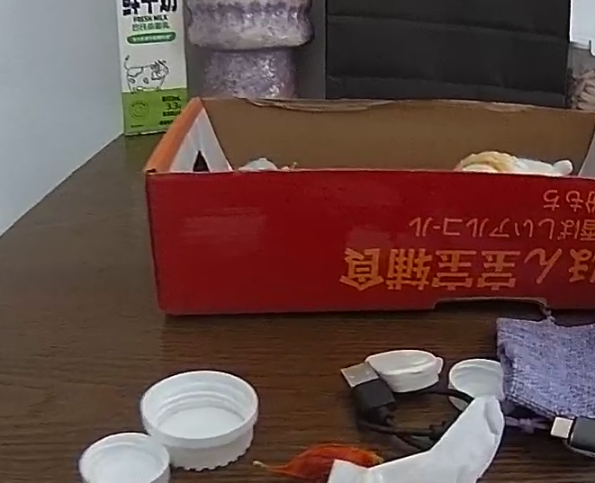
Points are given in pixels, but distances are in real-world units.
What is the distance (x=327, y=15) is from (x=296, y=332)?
0.457 metres

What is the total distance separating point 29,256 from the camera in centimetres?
40.6

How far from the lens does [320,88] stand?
77.6cm

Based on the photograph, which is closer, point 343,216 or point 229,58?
point 343,216

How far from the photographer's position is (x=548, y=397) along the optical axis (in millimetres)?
232

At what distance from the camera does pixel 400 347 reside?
0.981 ft

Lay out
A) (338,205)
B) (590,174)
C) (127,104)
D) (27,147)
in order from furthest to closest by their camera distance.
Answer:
(27,147)
(127,104)
(590,174)
(338,205)

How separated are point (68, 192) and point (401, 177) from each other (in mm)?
337

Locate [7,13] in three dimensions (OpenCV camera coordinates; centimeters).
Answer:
(-36.8, -30.9, 78.7)

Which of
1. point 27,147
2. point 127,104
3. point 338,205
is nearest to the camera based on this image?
point 338,205

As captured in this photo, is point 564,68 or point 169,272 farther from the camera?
point 564,68

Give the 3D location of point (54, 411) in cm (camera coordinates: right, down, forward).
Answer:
(-9.8, 6.7, 25.3)

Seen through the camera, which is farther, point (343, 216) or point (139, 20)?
point (139, 20)

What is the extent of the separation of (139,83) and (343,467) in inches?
23.91

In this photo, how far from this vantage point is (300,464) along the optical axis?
212 millimetres

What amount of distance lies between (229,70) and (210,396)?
0.524 metres

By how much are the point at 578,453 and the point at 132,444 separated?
0.537 ft

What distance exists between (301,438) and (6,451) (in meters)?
0.112

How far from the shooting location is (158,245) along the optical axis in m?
0.305

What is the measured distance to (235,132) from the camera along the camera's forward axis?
51.6 cm

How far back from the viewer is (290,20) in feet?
2.230

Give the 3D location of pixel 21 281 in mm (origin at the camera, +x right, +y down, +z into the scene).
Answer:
(-161, 20, 371)

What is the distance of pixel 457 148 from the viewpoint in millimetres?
525
